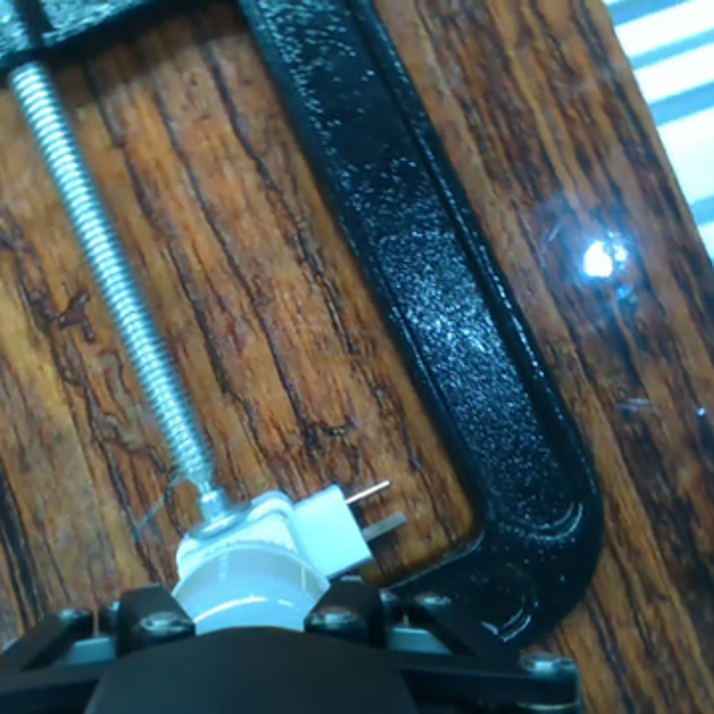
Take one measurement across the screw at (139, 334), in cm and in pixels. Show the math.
Physical span: about 17.1 cm
Endpoints: (24, 67), (218, 514)
Span in pixels = sqrt((218 - 24)^2 + (514 - 67)^2) = 487 px
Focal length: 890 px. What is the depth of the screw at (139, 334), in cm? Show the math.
Distance from the camera = focal length * physical span / span in pixels = 890 * 17.1 / 487 = 31.3 cm
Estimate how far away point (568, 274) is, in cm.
32.9
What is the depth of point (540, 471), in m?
0.316
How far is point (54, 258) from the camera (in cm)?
33.6
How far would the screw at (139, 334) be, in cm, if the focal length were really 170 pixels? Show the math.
Distance from the camera = focal length * physical span / span in pixels = 170 * 17.1 / 487 = 6.0 cm
